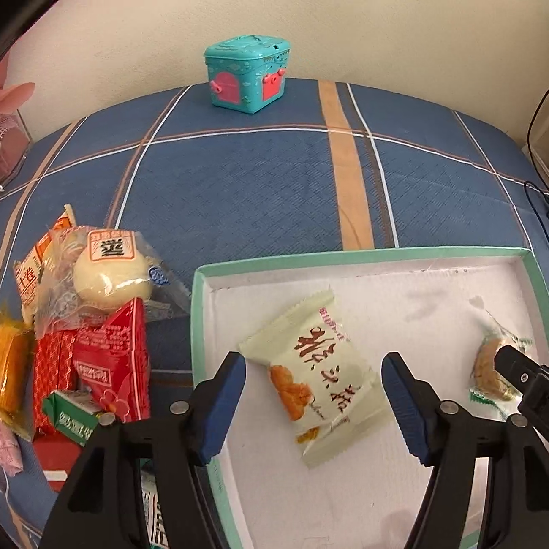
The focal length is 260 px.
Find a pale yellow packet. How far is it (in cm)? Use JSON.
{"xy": [332, 397], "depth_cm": 13.1}
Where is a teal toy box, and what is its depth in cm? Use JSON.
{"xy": [248, 88], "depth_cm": 20.6}
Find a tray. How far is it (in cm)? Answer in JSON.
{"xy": [422, 303], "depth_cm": 17.8}
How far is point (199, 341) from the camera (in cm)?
12.6
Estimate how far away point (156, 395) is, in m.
0.134
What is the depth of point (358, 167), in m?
0.217
